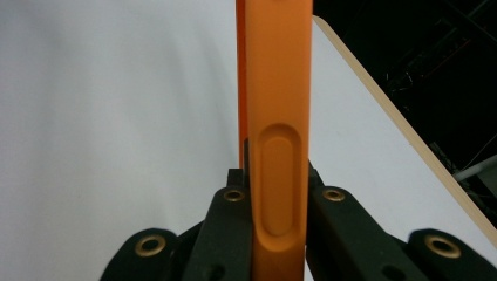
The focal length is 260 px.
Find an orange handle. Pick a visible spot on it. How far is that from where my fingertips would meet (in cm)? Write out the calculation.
Where the fingertips would meet: pixel (268, 154), depth ≈ 11.2 cm
Orange handle: pixel (278, 20), depth ≈ 5.1 cm
Ahead = object depth - fingertip depth = 5.1 - 11.2 = -6.1 cm
Right of the fingertips ≈ -0.3 cm
Down from the fingertips ≈ -3.1 cm
Total distance = √(ahead² + right² + down²) = √((-6.1)² + (-0.3)² + (-3.1)²) = 6.8 cm
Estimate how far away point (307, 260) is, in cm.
7.6
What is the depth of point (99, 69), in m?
0.227
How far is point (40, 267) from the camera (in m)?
0.133
